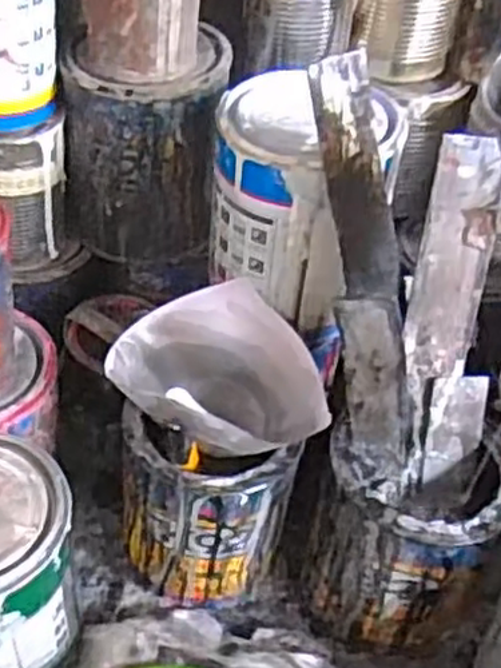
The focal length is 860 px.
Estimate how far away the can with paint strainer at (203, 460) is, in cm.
53.6
